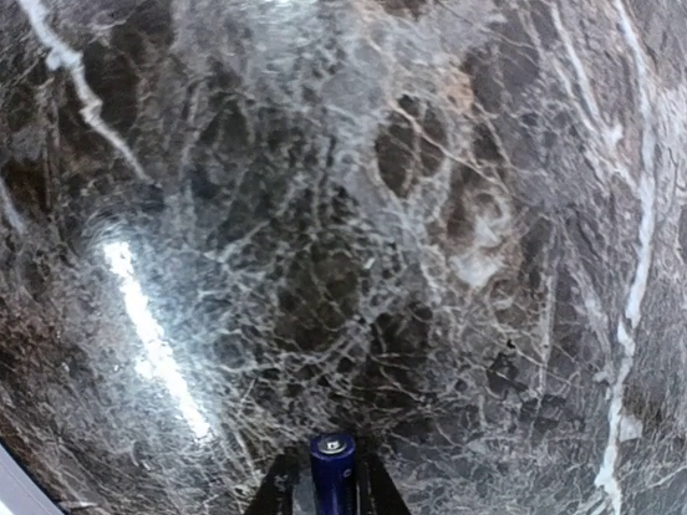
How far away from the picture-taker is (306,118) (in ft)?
0.26

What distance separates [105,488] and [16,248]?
70 millimetres

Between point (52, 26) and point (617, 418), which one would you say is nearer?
point (52, 26)

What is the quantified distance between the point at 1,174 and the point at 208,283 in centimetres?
5.9

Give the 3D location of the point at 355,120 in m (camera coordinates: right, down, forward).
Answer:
(0.002, -0.027, 0.081)

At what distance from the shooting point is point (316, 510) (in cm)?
9.3

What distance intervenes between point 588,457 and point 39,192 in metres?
0.16

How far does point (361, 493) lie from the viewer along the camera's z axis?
0.08m

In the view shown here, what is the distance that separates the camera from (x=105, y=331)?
8.6cm

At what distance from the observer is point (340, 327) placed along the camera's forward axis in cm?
8.8

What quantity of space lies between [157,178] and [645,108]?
114 millimetres

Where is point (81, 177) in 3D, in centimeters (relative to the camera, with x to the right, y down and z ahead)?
(-5.6, -1.7, 7.9)

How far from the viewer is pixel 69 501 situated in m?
0.10

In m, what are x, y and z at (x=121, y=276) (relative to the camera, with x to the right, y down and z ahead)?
(-0.048, 0.004, 0.084)

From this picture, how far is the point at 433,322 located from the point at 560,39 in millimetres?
70

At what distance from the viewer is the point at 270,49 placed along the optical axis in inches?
3.02

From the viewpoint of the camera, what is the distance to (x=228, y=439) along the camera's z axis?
9.3cm

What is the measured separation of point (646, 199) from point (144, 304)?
121 mm

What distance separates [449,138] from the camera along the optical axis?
0.08 meters
